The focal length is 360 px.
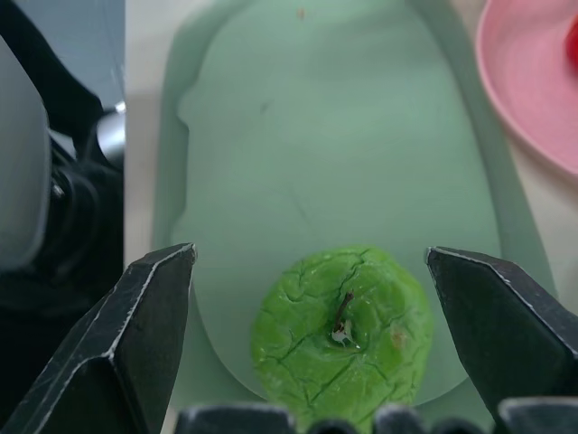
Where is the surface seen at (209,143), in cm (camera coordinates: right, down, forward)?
(-4.8, -4.7, 22.8)

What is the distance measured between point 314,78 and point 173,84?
0.328ft

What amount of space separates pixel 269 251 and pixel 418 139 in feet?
0.36

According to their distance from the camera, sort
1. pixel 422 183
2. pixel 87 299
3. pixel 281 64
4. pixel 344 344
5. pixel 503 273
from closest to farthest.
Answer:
pixel 503 273
pixel 344 344
pixel 422 183
pixel 281 64
pixel 87 299

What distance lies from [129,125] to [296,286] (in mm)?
178

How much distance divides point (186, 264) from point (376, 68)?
198 mm

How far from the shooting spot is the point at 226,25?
0.870ft

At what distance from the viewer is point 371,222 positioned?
0.636ft

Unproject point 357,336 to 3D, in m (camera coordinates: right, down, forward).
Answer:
(0.025, 0.041, 0.121)

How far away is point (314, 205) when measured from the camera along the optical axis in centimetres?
20.2

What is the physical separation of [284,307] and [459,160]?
0.14m

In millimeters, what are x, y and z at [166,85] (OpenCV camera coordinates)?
(-84, -94, 253)

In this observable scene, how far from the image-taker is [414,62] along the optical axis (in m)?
0.23

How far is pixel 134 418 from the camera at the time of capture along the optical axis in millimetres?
61

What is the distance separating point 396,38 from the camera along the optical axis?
239 mm

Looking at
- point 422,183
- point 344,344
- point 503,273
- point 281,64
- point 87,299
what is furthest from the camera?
point 87,299

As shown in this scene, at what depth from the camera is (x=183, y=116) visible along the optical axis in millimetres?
239

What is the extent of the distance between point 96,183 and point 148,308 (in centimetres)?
28.7

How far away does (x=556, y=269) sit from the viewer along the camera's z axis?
17.2cm

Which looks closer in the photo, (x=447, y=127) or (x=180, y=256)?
(x=180, y=256)

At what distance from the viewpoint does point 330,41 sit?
0.806 feet

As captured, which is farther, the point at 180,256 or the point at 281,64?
the point at 281,64

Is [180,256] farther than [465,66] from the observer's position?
No
